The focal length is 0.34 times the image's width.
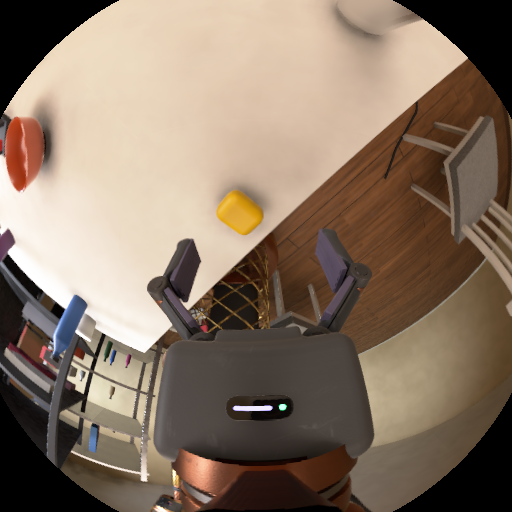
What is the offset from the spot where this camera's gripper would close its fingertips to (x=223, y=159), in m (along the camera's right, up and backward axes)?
(-0.032, 0.086, -0.015)

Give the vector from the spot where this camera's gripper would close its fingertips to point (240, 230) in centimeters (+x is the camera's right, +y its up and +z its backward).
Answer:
(-1.6, 1.7, -4.1)

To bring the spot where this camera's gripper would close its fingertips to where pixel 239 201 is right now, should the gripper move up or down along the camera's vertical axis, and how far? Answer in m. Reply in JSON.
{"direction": "up", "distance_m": 0.042}

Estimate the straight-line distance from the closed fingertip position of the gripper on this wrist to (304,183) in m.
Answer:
0.091

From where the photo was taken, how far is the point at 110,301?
321 mm

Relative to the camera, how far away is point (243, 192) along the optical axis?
0.176m

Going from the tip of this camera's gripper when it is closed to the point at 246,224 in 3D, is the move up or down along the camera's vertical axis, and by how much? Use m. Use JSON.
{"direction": "up", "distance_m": 0.023}

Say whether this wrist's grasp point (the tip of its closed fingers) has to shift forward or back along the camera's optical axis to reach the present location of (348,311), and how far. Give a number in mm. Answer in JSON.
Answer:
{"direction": "back", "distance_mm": 56}

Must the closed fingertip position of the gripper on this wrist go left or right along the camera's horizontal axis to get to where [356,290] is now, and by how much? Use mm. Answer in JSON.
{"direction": "right", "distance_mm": 57}

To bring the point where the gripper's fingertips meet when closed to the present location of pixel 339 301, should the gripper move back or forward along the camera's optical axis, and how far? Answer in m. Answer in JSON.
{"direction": "back", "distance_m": 0.059}

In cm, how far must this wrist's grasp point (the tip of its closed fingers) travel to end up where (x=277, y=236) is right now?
100.9

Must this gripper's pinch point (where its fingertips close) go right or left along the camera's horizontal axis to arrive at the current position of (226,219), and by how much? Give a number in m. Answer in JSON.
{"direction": "left", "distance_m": 0.030}

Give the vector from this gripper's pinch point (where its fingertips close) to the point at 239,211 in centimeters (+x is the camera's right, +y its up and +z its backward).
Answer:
(-1.6, 3.4, -2.6)

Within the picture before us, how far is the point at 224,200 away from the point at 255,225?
40 mm

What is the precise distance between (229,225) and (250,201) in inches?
1.26

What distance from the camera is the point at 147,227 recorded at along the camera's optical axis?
19.7cm

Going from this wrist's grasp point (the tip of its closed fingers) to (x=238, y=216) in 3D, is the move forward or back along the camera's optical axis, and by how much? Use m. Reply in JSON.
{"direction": "forward", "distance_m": 0.029}

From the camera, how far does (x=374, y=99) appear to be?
0.098 meters

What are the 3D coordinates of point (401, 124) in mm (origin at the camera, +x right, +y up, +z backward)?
(882, 797, -574)

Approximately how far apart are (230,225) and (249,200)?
0.103 feet
